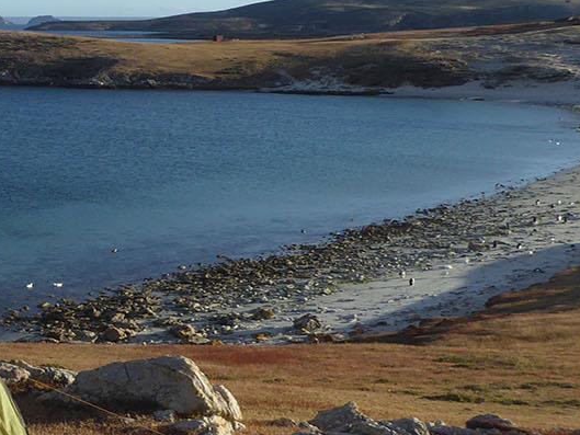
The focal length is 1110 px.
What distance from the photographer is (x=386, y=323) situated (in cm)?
4434

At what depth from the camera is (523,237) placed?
60528 millimetres

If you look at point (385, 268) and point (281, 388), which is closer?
point (281, 388)

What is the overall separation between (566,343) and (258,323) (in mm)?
11570

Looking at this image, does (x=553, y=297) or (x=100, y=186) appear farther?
(x=100, y=186)

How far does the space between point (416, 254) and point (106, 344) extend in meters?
22.8

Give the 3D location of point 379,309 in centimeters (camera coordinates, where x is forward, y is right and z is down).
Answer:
(4645, 342, 370)

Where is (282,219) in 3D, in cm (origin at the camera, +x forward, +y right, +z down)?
(6696, -57, 13)

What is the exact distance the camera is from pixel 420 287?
5018cm

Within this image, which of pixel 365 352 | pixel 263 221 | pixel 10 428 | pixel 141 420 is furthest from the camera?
pixel 263 221

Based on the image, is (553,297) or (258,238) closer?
(553,297)

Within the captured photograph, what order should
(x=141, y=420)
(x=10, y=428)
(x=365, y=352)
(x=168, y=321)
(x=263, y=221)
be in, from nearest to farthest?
(x=10, y=428) → (x=141, y=420) → (x=365, y=352) → (x=168, y=321) → (x=263, y=221)

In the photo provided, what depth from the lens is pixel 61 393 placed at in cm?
2282

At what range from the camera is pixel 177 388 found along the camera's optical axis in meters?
22.8

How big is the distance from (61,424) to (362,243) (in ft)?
128

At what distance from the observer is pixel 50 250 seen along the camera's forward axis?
5506 centimetres

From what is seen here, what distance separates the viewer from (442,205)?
72653 mm

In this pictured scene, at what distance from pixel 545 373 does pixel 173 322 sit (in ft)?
53.1

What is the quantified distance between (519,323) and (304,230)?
24.3m

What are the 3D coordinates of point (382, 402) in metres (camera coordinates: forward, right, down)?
(27.06, 2.05, 4.34)

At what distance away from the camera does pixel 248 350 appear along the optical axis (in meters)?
35.7

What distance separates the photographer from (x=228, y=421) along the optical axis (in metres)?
22.8

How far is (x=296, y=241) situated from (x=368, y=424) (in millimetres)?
39410
